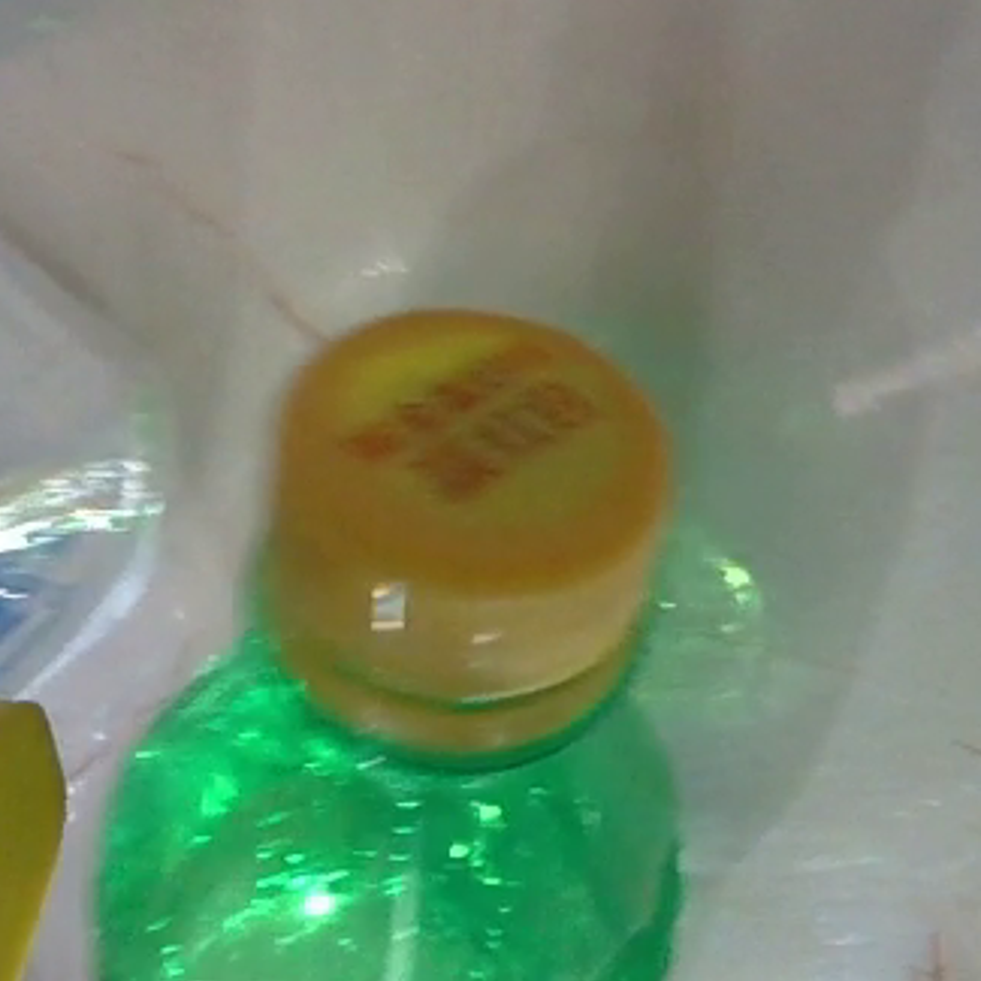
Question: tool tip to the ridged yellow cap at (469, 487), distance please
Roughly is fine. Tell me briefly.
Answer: approx 1 in

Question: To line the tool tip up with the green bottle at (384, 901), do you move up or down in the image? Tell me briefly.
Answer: Should be down.

